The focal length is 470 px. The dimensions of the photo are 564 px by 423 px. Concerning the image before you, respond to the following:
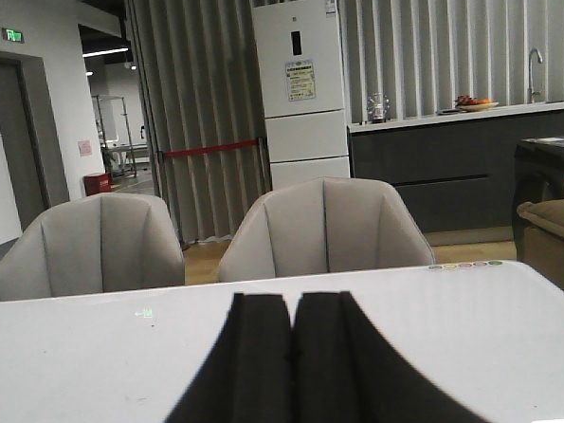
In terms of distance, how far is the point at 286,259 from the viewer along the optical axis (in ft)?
3.632

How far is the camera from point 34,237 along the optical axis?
1236mm

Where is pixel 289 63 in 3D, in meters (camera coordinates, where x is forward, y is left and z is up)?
(3.127, -0.051, 0.999)

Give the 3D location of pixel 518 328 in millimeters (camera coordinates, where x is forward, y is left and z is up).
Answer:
(657, -329, -163)

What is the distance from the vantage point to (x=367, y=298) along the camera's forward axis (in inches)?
32.01

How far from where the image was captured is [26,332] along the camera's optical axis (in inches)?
33.11

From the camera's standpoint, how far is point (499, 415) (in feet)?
1.598

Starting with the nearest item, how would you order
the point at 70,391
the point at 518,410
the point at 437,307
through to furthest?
the point at 518,410, the point at 70,391, the point at 437,307

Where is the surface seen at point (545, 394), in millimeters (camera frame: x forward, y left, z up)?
(513, -286, -198)

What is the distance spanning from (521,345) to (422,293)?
21.0cm

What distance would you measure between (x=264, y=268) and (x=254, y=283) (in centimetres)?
14.3

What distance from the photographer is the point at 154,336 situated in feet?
2.505

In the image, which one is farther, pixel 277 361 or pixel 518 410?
pixel 518 410

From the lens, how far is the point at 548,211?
154.7 centimetres

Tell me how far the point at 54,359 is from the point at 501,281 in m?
0.747

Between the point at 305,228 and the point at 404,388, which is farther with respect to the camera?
the point at 305,228

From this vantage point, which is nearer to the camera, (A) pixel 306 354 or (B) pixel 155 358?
(A) pixel 306 354

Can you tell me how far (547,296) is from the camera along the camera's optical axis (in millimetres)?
747

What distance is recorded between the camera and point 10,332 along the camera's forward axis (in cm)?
84.8

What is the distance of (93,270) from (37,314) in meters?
0.364

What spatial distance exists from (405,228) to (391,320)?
35.6cm

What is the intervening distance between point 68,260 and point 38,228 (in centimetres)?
11.5

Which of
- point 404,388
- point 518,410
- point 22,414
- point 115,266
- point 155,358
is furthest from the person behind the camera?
point 115,266
